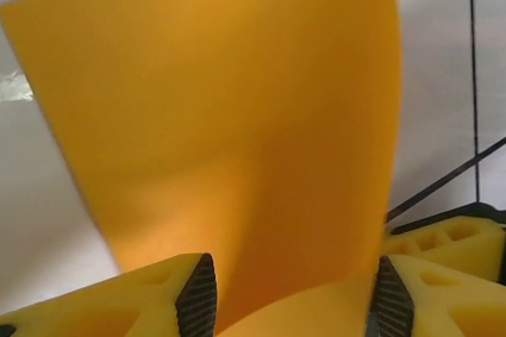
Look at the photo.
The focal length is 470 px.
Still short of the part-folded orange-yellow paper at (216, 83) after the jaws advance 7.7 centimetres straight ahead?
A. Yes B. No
B
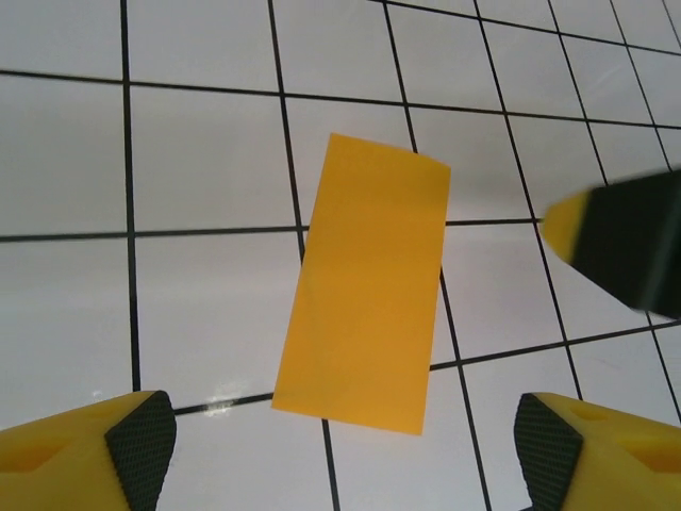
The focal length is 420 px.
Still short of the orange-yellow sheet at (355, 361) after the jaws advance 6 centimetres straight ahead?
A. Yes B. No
A
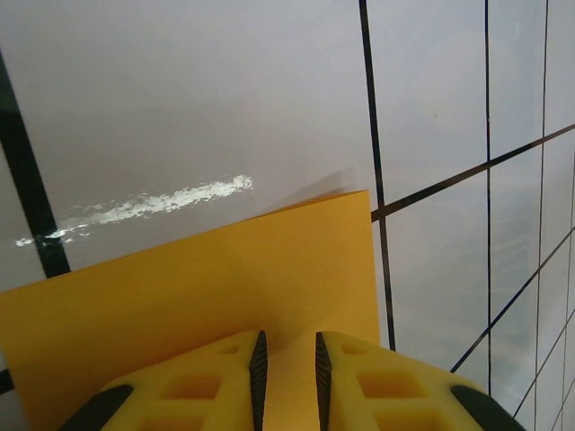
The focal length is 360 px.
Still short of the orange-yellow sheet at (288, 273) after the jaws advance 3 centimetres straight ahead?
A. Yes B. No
B
